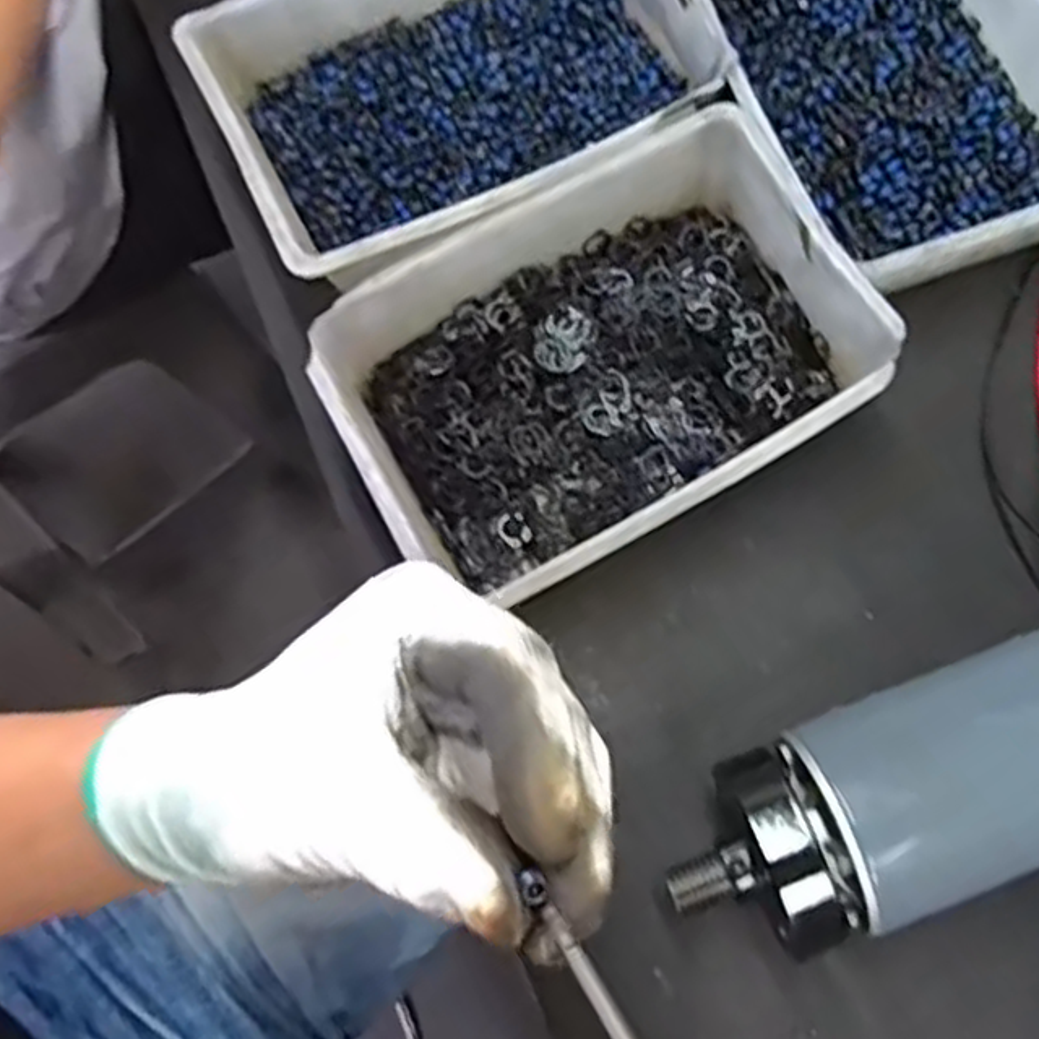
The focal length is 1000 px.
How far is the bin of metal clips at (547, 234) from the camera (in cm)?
39.8
